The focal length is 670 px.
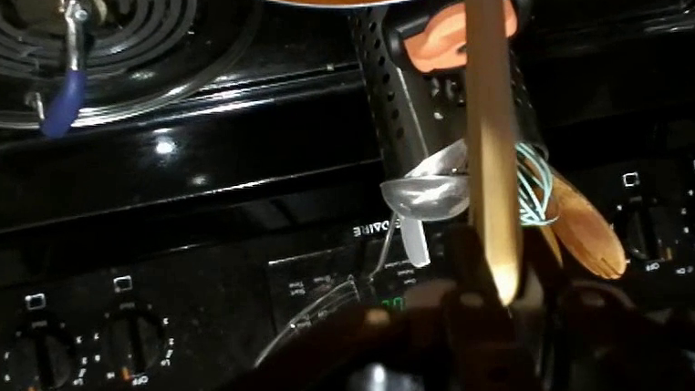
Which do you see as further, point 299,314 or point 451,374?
point 299,314

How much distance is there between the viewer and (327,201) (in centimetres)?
62.6

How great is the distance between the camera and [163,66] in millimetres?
575

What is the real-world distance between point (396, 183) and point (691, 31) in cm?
48.0

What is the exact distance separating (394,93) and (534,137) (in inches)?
4.03

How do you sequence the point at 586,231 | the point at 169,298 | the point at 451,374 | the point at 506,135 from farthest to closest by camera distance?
the point at 169,298, the point at 586,231, the point at 506,135, the point at 451,374

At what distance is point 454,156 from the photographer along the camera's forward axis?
1.285ft

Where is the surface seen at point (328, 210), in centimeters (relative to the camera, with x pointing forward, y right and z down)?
(62.5, -1.7, 1.4)

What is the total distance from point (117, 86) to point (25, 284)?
18.6cm

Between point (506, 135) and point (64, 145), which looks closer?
point (506, 135)

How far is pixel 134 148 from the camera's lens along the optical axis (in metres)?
0.64

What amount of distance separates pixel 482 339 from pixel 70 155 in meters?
0.60

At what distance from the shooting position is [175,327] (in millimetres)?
573

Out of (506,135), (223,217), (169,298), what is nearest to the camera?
(506,135)

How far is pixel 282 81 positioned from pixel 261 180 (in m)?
0.10

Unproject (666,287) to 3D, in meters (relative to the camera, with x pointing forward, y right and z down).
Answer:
(0.614, 0.297, 0.086)

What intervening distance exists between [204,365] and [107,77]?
0.26 m

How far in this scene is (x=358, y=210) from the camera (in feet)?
2.02

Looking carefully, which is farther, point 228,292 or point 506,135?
point 228,292

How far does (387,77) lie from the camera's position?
48.5 cm

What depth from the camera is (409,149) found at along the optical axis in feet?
1.52

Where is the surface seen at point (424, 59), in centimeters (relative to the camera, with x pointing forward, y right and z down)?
(37.5, 4.3, -7.6)

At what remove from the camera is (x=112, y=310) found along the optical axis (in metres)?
0.57
